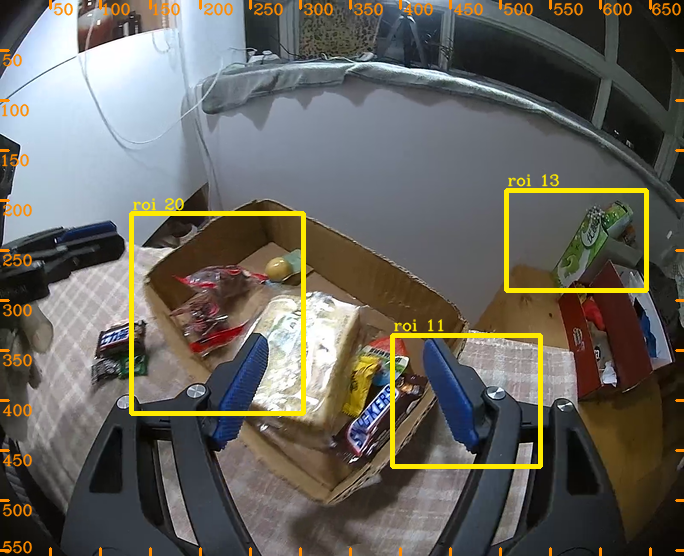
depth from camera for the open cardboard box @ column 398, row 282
From where the picture was taken, the open cardboard box @ column 398, row 282 is about 22.1 centimeters away.
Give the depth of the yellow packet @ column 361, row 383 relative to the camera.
The distance from the camera to the yellow packet @ column 361, row 383 is 17.6 centimeters.
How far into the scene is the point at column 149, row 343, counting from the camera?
Looking through the camera, the point at column 149, row 343 is about 22.5 centimeters away.
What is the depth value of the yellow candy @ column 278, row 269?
The scene depth at the yellow candy @ column 278, row 269 is 26.6 centimeters.
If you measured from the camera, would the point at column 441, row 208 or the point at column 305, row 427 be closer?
Comparing the point at column 441, row 208 and the point at column 305, row 427, the smaller distance from the camera belongs to the point at column 305, row 427.
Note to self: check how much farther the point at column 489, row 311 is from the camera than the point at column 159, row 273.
With the point at column 159, row 273 set to zero depth, the point at column 489, row 311 sits at 54.6 centimeters.
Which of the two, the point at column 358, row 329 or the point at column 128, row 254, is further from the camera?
Of the point at column 358, row 329 and the point at column 128, row 254, the more distant from the viewpoint is the point at column 128, row 254.
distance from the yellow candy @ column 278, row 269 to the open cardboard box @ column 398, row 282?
Measured point to point, the yellow candy @ column 278, row 269 and the open cardboard box @ column 398, row 282 are 12.3 centimeters apart.
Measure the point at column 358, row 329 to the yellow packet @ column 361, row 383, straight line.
The direct distance between the point at column 358, row 329 and the yellow packet @ column 361, row 383 works out to 5.1 centimeters.
